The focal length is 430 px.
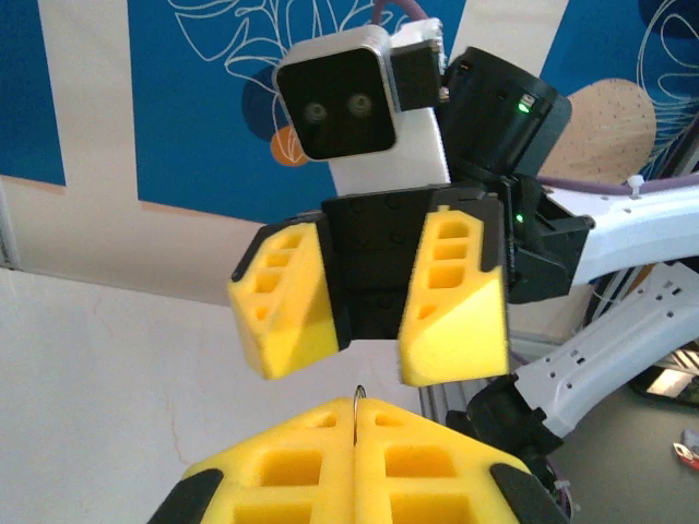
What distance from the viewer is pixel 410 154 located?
0.17m

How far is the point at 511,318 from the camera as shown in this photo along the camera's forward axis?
2.572ft

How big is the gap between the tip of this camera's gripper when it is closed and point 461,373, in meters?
0.04

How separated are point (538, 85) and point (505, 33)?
390 mm

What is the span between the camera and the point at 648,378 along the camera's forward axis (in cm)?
73.1

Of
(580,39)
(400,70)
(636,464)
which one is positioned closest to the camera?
(400,70)

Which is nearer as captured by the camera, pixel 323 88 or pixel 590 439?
pixel 323 88

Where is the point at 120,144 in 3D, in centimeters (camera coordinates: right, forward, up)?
(-34.1, 63.3, 17.3)

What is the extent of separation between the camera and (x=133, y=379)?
1.785ft

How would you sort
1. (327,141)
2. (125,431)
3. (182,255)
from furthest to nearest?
(182,255), (125,431), (327,141)

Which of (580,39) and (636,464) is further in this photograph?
(636,464)

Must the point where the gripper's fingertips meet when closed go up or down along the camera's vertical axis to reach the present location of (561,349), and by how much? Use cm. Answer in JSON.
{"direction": "down", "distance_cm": 5.5}

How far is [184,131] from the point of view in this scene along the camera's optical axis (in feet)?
2.04

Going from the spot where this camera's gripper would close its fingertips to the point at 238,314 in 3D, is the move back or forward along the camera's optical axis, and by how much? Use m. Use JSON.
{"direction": "forward", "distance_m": 0.049}

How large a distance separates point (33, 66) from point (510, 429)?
75.0 centimetres

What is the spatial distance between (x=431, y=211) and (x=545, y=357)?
35.0cm

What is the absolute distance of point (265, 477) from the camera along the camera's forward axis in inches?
2.74

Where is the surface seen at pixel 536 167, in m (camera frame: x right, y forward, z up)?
(0.112, 0.257, 0.056)

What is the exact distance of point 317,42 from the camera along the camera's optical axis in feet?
0.54

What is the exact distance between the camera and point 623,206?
0.988 ft

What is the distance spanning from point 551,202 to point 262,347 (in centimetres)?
25.1

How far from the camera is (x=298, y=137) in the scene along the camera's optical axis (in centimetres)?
17.6

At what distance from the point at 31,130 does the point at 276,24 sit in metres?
0.40

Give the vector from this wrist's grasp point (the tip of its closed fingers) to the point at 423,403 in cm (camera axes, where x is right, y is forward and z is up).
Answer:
(10.2, 51.7, -16.7)

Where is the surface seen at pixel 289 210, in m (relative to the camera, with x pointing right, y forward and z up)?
(-0.095, 0.681, 0.081)

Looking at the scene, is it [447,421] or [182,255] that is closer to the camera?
[447,421]

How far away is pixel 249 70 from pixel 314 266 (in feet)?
1.65
